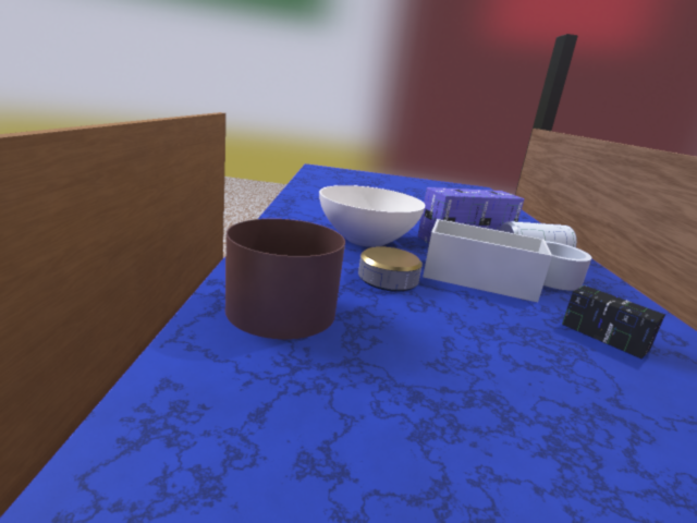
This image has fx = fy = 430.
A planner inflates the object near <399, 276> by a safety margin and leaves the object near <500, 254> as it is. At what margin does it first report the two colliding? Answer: 0.017m
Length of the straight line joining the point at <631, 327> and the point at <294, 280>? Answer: 0.379m
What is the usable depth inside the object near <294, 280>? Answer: 0.085m
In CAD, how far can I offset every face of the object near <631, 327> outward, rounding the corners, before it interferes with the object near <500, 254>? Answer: 0.048m
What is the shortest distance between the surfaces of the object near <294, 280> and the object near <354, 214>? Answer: 0.160m
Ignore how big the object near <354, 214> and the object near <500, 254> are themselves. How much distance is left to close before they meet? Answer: 0.031m
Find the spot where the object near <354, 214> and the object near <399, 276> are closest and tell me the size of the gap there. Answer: 0.049m
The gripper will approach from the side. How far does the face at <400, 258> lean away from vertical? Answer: 90°
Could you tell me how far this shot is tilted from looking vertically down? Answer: 69°
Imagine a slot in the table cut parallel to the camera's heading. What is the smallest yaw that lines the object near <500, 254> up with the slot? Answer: 76°
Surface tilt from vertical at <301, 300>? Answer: 1°
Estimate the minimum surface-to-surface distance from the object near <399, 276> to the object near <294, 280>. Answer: 0.078m
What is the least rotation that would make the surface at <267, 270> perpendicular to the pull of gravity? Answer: 90°
